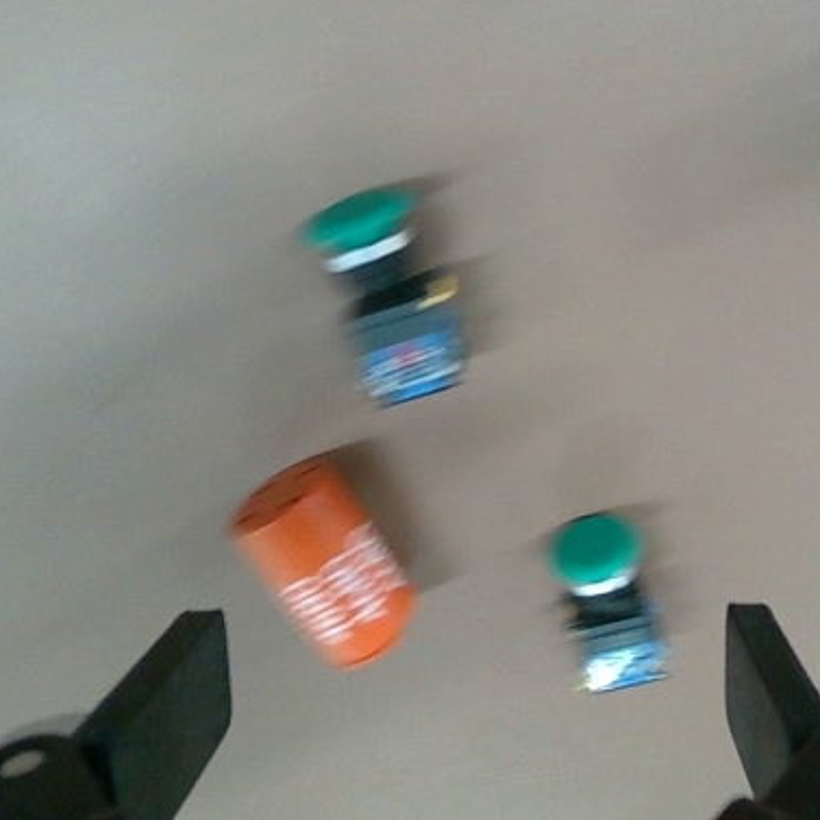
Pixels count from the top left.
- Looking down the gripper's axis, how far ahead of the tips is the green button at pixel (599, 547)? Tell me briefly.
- Approximately 19.8 centimeters.
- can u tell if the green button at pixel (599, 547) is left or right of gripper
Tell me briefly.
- The green button at pixel (599, 547)? right.
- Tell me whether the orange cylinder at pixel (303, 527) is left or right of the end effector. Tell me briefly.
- Left, I think.
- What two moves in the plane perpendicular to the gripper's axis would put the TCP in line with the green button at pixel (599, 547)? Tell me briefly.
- You'd move 3.8 centimeters right and 5.9 centimeters down.
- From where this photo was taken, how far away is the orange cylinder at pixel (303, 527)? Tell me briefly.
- Around 33.7 centimeters.
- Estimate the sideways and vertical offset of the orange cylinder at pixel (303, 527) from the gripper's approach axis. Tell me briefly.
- Move the gripper 8.3 centimeters left and 4.1 centimeters down.
